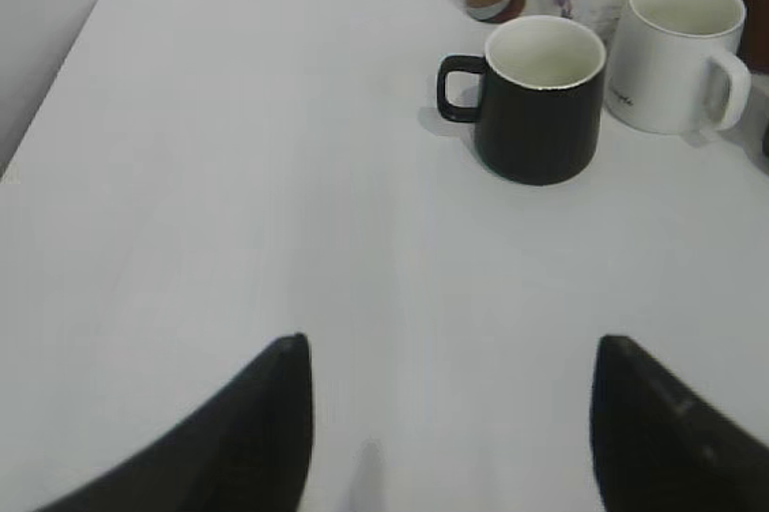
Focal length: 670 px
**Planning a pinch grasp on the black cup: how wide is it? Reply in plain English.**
Measured across, the black cup comes to 4.5 in.

